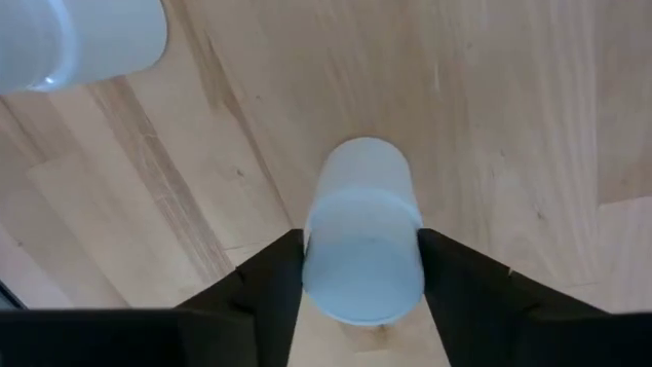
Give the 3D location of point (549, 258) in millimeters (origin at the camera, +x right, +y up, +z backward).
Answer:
(115, -39, -168)

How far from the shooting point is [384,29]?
0.13 metres

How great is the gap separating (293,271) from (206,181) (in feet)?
0.37

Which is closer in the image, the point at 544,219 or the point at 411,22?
the point at 411,22

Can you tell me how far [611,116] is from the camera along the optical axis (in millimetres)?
134

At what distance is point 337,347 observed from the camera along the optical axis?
224mm

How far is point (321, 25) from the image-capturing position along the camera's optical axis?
13.7 cm

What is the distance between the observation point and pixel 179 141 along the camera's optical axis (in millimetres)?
173

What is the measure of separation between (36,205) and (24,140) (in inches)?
1.80

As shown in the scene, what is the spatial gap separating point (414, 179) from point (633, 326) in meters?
0.12

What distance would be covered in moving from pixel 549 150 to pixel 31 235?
1.029 ft

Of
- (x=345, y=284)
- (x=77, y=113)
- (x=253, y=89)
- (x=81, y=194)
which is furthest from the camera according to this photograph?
(x=81, y=194)

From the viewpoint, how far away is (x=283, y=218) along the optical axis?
0.18 meters

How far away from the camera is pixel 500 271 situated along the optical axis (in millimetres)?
72

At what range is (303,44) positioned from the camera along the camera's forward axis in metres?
0.14

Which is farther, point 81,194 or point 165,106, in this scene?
point 81,194

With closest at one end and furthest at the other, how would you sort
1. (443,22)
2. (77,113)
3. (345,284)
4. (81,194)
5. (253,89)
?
(345,284) < (443,22) < (253,89) < (77,113) < (81,194)

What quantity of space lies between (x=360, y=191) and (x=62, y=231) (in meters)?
0.22

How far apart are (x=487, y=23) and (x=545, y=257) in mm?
119

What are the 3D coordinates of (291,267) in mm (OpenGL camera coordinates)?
(-9, -21, -83)

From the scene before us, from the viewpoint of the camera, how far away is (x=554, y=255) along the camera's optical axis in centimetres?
16.7

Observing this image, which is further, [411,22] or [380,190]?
[411,22]

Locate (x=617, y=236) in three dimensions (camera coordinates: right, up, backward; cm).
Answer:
(14.0, -2.6, -15.7)
